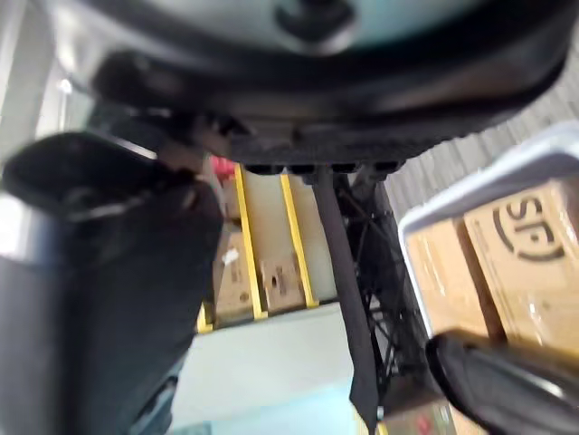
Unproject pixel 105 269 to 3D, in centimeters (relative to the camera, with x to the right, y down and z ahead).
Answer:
(-3.5, 0.9, 5.0)

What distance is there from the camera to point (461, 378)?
0.411 metres

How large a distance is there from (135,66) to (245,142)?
27 millimetres

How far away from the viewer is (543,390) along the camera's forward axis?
278 millimetres

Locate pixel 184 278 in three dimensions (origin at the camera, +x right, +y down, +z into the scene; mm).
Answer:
(-27, 14, 67)

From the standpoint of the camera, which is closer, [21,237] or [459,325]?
[21,237]

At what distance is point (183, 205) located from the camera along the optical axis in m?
0.060

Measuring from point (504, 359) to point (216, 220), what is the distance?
405 millimetres

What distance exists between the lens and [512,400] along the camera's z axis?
1.055ft

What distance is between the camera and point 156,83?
0.159 ft

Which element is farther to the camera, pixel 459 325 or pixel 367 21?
pixel 459 325

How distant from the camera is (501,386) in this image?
33.3cm

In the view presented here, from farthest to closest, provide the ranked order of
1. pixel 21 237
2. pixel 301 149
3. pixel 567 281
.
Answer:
1. pixel 567 281
2. pixel 301 149
3. pixel 21 237

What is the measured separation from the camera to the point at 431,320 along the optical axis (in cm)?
51.4

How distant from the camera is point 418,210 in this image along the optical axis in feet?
1.640

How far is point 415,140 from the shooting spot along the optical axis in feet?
0.210

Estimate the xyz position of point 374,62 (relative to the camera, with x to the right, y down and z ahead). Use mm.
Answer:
(13, -27, 46)

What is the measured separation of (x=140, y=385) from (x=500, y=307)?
0.415 m

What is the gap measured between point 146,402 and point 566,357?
15.11 inches

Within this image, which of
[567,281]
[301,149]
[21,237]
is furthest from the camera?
[567,281]

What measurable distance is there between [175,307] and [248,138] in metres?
0.045

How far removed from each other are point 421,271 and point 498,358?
19.7cm
